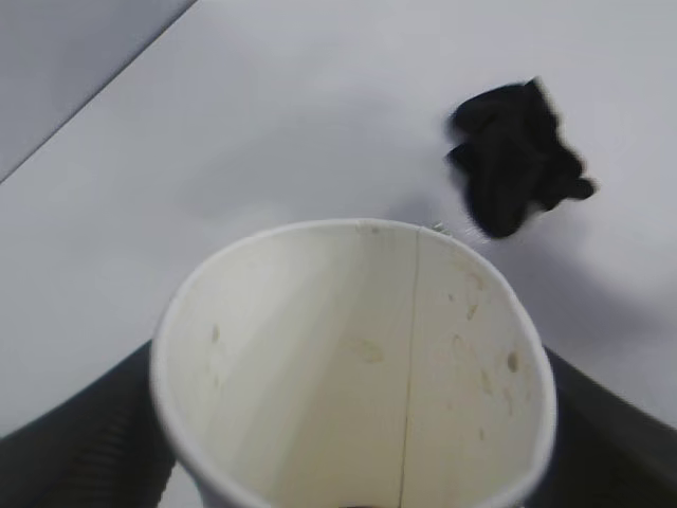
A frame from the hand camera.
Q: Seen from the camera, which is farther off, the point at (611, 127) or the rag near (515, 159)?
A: My answer is the point at (611, 127).
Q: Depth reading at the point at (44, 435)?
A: Roughly 7.8 cm.
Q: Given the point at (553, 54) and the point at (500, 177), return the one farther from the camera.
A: the point at (553, 54)
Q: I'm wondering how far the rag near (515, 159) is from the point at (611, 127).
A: The distance is about 11.9 cm.
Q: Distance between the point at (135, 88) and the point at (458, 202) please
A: About 28.2 cm, straight-line.
